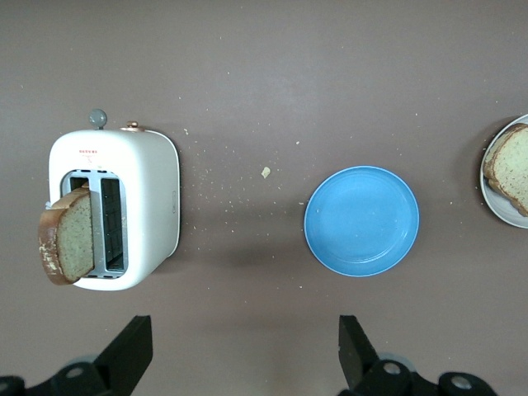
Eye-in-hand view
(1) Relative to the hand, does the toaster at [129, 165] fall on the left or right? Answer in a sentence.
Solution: From the hand's current position, the toaster at [129, 165] is to the left.
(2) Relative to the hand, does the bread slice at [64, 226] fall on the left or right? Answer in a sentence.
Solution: From the hand's current position, the bread slice at [64, 226] is to the left.
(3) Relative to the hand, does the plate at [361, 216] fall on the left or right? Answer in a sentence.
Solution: From the hand's current position, the plate at [361, 216] is to the right.
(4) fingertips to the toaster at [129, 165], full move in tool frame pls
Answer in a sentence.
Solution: In the end effector's own frame, reaching the toaster at [129, 165] takes a move of 16.8 cm to the left, 8.7 cm up and 25.6 cm forward.
